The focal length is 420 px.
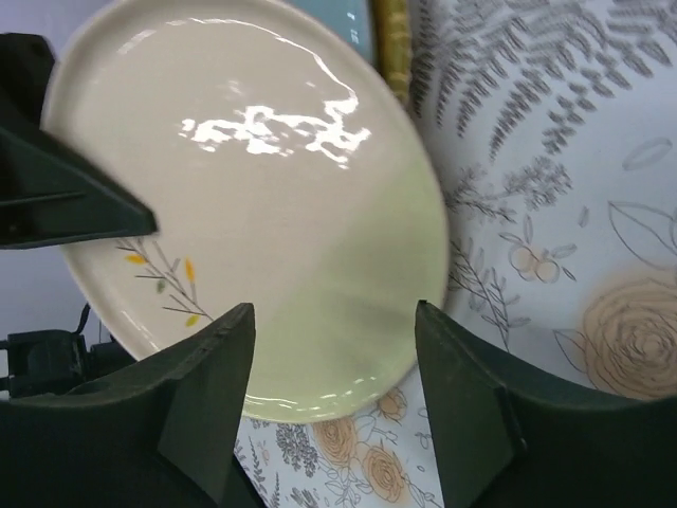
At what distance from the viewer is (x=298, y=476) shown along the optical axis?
0.273 m

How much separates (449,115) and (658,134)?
2.99 inches

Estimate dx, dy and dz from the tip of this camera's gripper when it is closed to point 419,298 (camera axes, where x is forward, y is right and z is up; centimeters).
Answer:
(2.3, 3.5, 0.3)

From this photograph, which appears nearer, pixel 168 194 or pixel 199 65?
pixel 199 65

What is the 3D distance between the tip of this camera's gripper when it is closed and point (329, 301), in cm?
4.1

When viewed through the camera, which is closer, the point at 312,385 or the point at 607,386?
the point at 607,386

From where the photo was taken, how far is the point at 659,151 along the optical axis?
11.9 cm

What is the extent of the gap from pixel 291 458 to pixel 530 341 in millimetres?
196

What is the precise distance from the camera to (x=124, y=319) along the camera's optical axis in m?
0.243

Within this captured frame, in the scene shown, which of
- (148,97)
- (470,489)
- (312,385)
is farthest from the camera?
(312,385)

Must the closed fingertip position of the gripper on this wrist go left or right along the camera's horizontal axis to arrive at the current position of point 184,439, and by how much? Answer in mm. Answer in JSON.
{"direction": "left", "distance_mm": 30}

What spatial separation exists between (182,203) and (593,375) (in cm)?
18.4

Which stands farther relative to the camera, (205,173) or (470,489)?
(205,173)

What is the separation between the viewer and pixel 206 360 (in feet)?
0.313

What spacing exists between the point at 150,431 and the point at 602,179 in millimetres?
142

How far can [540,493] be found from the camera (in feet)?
0.208

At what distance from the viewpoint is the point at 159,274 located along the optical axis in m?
0.222

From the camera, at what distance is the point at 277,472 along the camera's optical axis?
0.967ft

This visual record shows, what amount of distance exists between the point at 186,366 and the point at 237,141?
0.118m

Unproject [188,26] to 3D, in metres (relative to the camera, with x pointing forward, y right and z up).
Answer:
(0.166, -0.060, 0.093)

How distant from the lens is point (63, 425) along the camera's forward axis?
0.156ft

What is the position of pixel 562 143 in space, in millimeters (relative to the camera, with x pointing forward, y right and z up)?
(140, 76, 39)

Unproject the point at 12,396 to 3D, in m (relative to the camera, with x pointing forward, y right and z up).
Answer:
(0.411, -0.327, -0.138)

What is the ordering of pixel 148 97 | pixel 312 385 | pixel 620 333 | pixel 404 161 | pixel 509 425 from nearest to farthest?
pixel 509 425 → pixel 620 333 → pixel 404 161 → pixel 148 97 → pixel 312 385

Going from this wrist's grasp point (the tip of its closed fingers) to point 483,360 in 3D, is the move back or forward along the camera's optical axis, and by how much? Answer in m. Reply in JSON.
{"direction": "back", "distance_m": 0.059}

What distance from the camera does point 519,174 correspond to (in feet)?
0.498

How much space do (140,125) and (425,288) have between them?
0.148 metres
